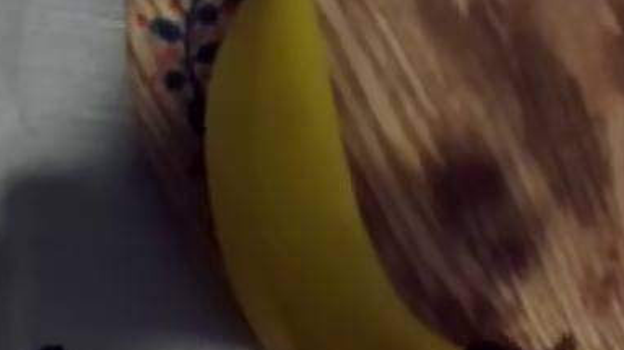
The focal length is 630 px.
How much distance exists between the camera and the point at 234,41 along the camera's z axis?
125 millimetres

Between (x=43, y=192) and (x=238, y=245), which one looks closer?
(x=238, y=245)

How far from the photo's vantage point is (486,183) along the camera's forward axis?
168 mm

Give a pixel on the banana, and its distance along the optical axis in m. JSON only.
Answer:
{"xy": [299, 230], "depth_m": 0.123}

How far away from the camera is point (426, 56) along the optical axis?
0.156 m

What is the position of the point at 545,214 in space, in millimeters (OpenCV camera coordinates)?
(67, 10, 173)

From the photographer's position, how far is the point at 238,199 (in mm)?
124

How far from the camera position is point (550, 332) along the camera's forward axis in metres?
0.182

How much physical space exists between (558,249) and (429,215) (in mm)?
45

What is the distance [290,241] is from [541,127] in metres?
0.085

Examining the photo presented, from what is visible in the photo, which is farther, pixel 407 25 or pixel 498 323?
pixel 498 323

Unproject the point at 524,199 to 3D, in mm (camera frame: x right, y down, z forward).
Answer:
(60, 6, 171)

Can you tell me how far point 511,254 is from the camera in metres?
0.174

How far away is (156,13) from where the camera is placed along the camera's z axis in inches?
5.32

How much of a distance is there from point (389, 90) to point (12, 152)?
0.095 metres

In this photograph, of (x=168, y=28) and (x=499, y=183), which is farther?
(x=499, y=183)

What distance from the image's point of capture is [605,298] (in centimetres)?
18.4

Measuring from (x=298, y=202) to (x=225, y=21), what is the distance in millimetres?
47
